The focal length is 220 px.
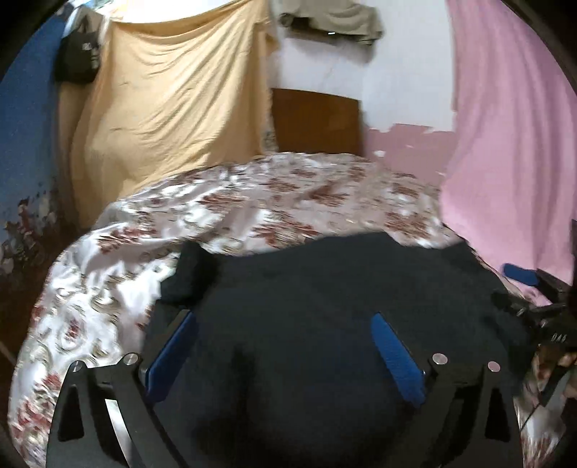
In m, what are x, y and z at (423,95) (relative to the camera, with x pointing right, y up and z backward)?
(0.806, 0.914, -0.865)

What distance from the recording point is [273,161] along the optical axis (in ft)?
4.053

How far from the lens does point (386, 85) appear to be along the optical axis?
1.148 meters

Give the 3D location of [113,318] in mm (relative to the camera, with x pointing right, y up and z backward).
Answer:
(-243, -94, -235)

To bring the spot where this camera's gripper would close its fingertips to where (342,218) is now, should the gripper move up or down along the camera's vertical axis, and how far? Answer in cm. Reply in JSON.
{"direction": "up", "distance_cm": 12.5}

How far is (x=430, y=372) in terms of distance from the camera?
6.1cm

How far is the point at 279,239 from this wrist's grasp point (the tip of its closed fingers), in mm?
358

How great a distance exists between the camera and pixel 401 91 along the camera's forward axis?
1.027m

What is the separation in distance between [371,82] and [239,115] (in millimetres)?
1111

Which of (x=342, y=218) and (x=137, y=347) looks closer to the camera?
(x=137, y=347)

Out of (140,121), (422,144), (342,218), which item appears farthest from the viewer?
(422,144)

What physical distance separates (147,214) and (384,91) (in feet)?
5.488

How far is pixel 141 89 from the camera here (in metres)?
0.786

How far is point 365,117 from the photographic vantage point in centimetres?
149.2

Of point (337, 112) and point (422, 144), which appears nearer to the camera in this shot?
point (422, 144)

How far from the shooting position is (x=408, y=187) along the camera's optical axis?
882 millimetres

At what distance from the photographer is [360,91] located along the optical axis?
4.536 feet

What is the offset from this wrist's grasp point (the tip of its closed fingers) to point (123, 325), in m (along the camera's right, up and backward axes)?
(-0.222, -0.066, -0.105)

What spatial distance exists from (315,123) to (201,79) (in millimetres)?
860

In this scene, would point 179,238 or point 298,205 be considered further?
point 298,205

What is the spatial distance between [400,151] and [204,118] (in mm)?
1199

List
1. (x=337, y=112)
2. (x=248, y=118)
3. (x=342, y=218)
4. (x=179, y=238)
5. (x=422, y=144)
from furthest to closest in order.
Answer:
(x=337, y=112) → (x=248, y=118) → (x=422, y=144) → (x=342, y=218) → (x=179, y=238)

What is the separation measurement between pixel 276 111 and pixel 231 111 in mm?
442

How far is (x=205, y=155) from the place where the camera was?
0.926 m

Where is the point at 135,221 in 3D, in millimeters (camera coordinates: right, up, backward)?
(-342, 70, -422)

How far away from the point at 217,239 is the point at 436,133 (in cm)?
122.3

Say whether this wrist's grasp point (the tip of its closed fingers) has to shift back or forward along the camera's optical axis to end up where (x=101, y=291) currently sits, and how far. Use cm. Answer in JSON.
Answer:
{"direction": "forward", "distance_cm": 14.0}
